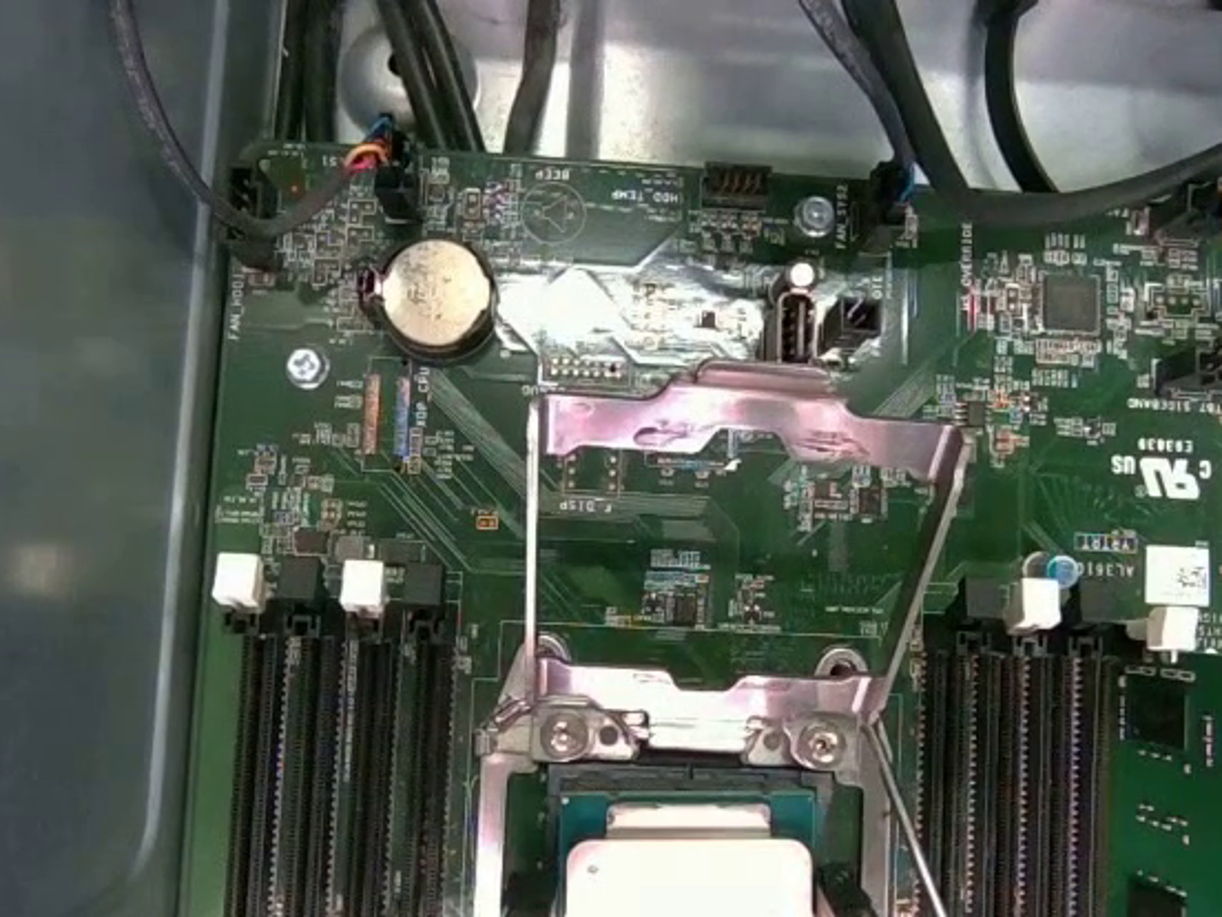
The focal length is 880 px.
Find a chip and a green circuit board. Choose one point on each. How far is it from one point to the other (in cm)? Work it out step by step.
Chip: at (1070, 297), depth: about 17.2 cm
Green circuit board: at (725, 563), depth: about 16.5 cm
Difference in the image plane: about 8.7 cm
Depth difference = 17.2 - 16.5 = 0.7 cm
Straight-line distance = sqrt(difference in the image plane^2 + depth difference^2) = sqrt(8.7^2 + 0.7^2) = 8.7 cm
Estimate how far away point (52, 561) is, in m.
0.119
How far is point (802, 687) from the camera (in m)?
0.160
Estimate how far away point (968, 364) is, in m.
0.171
